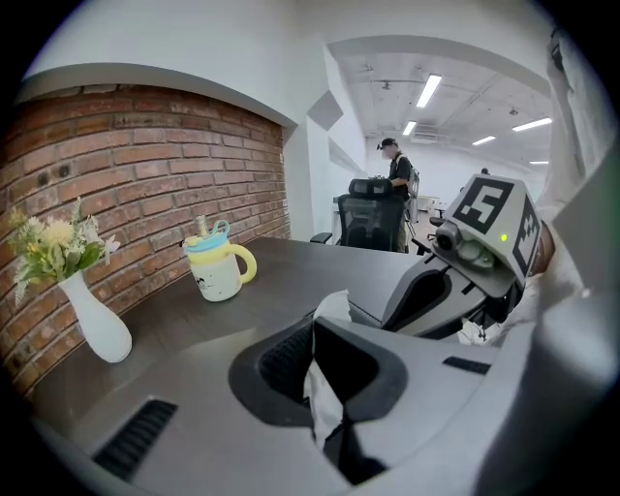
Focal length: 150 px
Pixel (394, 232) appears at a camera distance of 40.3 inches.
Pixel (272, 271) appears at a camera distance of 18.3 inches.
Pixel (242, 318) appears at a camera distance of 11.5 inches.
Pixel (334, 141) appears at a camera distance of 53.5 inches.
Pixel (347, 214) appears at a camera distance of 45.5 inches.
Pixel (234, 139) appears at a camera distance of 21.5 inches.
